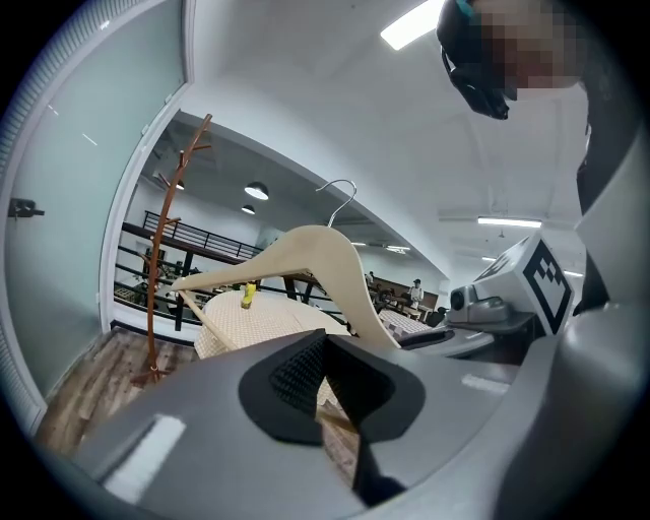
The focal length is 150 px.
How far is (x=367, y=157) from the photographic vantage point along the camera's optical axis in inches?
87.01

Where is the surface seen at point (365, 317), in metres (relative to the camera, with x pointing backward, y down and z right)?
(-0.121, 0.050, 0.034)

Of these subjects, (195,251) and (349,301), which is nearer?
(349,301)

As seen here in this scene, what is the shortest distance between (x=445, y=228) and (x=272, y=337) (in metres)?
5.69

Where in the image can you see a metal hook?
(354,188)

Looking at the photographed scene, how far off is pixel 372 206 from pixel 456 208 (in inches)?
121.13

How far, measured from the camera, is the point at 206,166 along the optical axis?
14.991ft

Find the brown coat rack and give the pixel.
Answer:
(158, 235)

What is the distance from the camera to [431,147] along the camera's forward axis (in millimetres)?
2085

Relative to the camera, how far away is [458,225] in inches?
149.89

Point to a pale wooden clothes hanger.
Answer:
[310,254]

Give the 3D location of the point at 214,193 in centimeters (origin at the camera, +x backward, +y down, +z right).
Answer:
(-567.2, -285.5, -490.2)

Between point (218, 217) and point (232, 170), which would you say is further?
point (218, 217)

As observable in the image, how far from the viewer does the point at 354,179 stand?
2074mm

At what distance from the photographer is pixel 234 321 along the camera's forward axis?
753 mm

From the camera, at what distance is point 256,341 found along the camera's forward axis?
65.7 centimetres

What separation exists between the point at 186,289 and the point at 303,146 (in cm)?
197.0

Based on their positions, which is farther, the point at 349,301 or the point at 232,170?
the point at 232,170

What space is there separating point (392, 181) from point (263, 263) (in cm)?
316.1

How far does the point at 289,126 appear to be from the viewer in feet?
4.85
